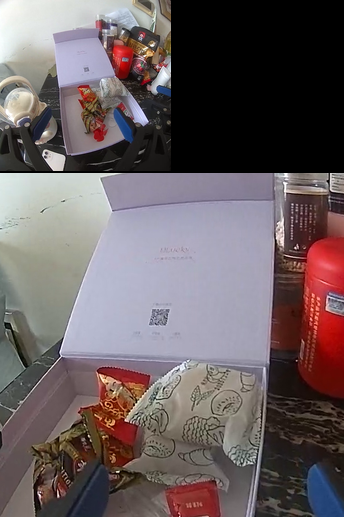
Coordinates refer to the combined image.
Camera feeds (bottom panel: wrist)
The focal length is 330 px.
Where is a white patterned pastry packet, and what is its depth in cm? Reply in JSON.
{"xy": [205, 418], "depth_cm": 23.1}
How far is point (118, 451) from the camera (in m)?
0.277
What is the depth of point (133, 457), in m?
0.279
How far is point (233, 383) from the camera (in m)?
0.257
